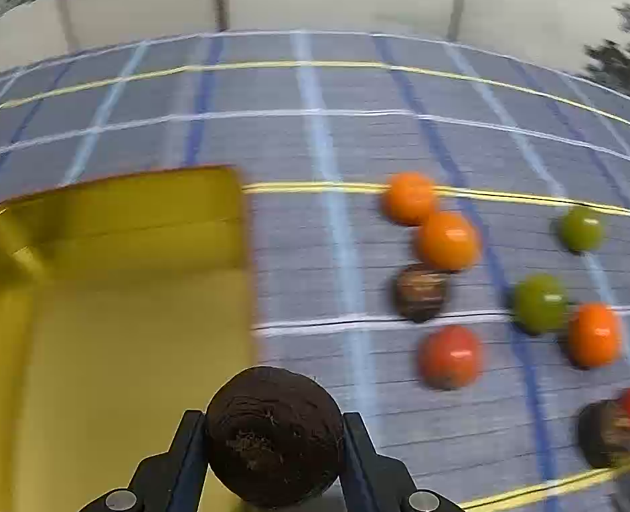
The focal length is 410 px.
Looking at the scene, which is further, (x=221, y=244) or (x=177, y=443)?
(x=221, y=244)

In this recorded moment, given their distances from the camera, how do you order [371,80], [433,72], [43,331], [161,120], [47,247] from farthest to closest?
1. [433,72]
2. [371,80]
3. [161,120]
4. [47,247]
5. [43,331]

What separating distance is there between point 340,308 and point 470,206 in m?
0.141

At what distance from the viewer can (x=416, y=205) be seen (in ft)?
0.859

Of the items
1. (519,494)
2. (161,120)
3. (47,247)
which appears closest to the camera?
(519,494)

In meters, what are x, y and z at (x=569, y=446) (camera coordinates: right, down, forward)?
(0.151, 0.102, 0.186)

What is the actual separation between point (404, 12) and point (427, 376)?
82.7 centimetres

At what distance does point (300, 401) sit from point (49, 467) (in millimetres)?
163

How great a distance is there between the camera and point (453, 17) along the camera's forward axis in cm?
76.6

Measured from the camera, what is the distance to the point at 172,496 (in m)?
0.071

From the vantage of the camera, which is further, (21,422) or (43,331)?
(43,331)

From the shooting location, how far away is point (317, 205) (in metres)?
0.285

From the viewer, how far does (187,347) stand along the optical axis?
8.31 inches

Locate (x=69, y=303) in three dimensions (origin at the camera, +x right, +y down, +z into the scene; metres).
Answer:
(-0.151, 0.026, 0.221)

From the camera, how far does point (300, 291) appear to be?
0.240 m

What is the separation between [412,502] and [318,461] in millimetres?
33

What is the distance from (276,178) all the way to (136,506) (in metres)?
0.258

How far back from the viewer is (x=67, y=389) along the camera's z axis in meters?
0.188

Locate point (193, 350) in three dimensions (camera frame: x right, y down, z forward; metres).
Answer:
(-0.065, 0.050, 0.211)

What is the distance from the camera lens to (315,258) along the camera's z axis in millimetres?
255

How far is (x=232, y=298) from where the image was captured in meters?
0.233

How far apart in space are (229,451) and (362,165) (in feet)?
0.842

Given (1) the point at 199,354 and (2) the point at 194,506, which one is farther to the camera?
(1) the point at 199,354
